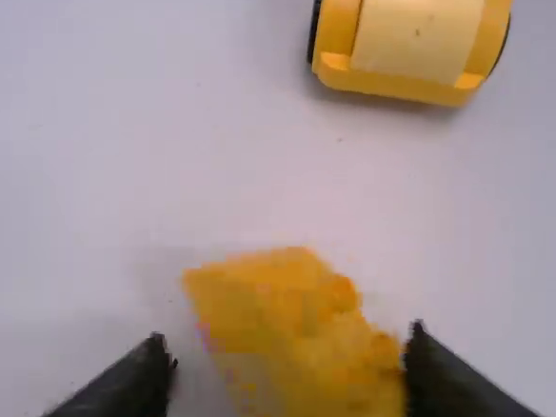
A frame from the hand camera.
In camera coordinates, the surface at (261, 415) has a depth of 9.2 centimetres.
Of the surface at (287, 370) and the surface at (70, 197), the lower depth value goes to the surface at (287, 370).
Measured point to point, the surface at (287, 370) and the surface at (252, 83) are 10.1 centimetres apart.
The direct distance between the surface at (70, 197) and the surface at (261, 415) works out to 9.1 centimetres.
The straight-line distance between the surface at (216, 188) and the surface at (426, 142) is 7.4 centimetres.
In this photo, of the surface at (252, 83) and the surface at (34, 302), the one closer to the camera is the surface at (34, 302).
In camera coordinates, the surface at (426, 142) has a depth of 13.0 centimetres.
